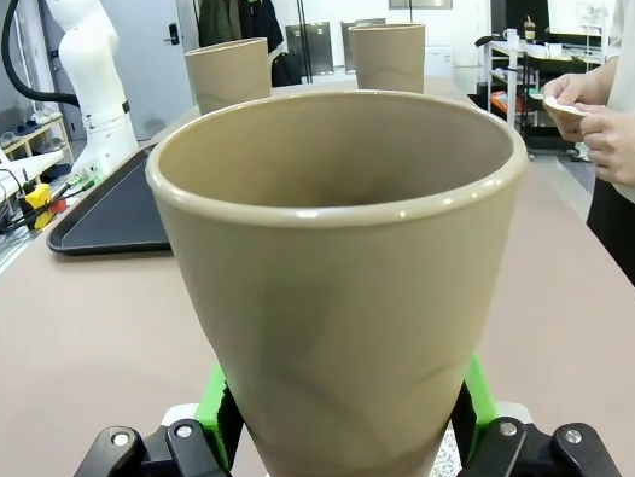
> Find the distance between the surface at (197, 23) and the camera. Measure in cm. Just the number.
353.3
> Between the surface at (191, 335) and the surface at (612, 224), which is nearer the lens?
surface at (191, 335)
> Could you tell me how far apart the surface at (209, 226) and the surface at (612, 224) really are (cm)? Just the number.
63.2
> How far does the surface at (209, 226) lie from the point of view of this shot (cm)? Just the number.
6.3
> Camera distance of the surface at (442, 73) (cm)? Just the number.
375.5
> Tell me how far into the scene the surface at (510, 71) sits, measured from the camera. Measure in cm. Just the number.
262.2
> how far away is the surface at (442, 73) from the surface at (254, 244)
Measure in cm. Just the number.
416.5
